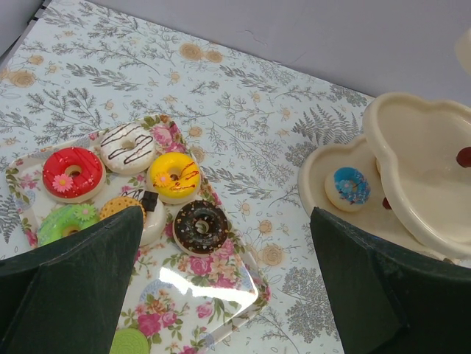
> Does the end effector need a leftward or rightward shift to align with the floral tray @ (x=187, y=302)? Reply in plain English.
Left, judging by the image.
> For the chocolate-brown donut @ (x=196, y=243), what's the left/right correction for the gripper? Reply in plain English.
Looks like 3.7cm to the left.
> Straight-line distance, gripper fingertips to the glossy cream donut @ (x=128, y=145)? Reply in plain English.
About 25.4cm straight-line.
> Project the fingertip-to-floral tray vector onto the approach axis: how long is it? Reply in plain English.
About 2.2cm.
